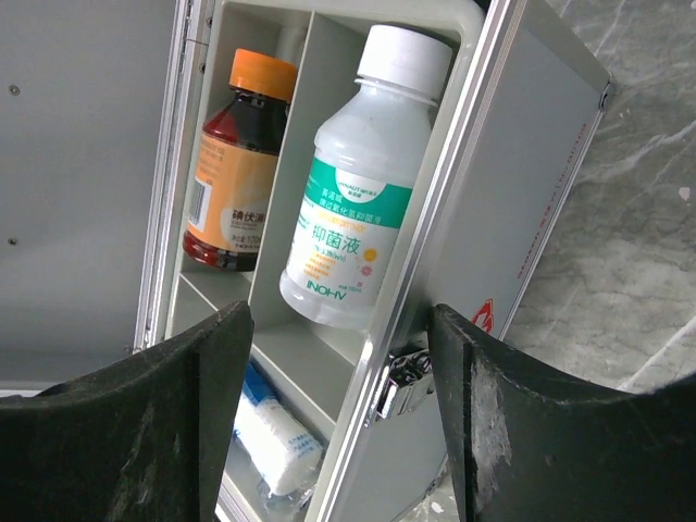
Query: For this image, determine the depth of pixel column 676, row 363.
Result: 183 mm
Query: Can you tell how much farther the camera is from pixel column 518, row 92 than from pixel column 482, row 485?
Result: 37 mm
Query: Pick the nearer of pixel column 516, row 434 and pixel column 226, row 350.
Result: pixel column 516, row 434
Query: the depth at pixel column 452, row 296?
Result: 151 mm
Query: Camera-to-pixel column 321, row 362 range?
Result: 226 mm
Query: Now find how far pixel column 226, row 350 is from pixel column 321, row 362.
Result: 109 mm
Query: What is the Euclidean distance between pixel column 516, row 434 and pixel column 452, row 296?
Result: 85 mm
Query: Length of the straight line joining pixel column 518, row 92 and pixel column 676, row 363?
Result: 144 mm
